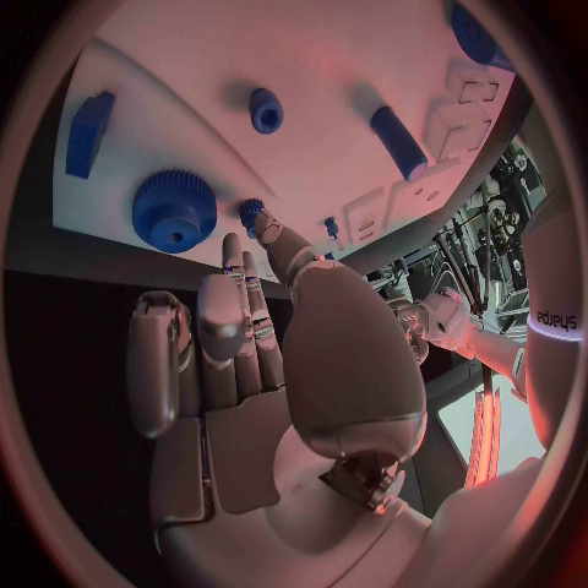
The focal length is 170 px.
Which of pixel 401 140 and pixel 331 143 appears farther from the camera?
pixel 331 143

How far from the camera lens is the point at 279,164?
90 mm

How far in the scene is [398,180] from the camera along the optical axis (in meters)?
0.141

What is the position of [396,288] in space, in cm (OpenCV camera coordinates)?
(107.9, -4.1, 146.2)

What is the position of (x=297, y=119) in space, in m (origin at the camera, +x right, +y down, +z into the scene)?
(0.004, -0.072, 0.067)

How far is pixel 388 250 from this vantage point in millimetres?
415

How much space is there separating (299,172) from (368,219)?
0.452 ft

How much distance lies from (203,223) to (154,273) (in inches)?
4.63

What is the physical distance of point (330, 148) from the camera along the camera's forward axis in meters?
0.089

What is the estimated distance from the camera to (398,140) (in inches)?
2.46

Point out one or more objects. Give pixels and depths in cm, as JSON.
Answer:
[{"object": "small blue gear", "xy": [250, 214], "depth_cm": 11.9}, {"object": "large blue gear", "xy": [174, 208], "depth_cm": 8.0}]

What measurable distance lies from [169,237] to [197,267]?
0.340 ft

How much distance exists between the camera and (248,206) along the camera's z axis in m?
0.120

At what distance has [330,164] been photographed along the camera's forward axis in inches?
4.05

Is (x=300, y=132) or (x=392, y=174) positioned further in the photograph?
(x=392, y=174)

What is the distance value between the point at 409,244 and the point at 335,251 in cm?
33.7

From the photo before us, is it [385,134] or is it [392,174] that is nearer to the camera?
[385,134]

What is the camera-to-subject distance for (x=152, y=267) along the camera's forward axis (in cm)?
14.9
